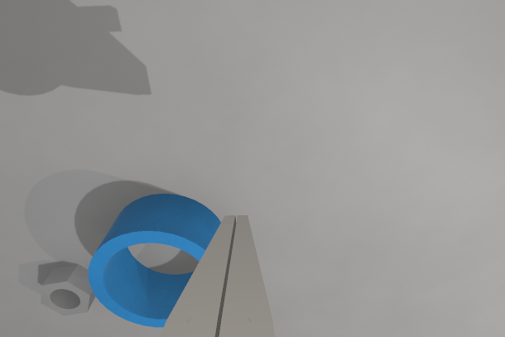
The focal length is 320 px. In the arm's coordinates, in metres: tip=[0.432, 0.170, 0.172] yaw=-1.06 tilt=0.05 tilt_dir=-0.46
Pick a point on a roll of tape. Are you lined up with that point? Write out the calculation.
Roll of tape: at (137, 281)
Spot straight below the gripper: (241, 131)
Error right in the image ≈ -0.093 m
Error up in the image ≈ -0.121 m
Image right, in the arm's axes = (cos(yaw), sin(yaw)) = (cos(-1.06), sin(-1.06)) = (0.489, -0.872)
Image up, in the arm's axes = (-sin(yaw), cos(yaw)) = (0.872, 0.489)
Move = error right × image right + error up × image up = -0.093 × (0.489, -0.872) + (-0.121) × (0.872, 0.489) = (-0.151, 0.022) m
New position = tip + move = (0.432, 0.170) + (-0.151, 0.022) = (0.281, 0.192) m
Length of the move = √((-0.151)² + 0.022²) = 0.153 m
Lined up (within 0.02 m)? 0.153 ≥ 0.02, so no
